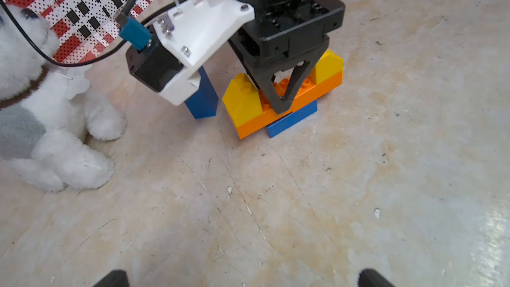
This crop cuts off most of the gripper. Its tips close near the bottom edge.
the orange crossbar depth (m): 0.251
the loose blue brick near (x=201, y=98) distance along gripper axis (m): 0.236
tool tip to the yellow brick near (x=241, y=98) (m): 0.172
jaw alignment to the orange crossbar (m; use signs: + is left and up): -0.025, 0.001
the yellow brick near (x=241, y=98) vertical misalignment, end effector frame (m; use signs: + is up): 0.020
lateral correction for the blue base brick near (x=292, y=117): right
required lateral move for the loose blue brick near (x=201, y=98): left
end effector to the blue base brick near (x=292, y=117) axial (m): 0.195
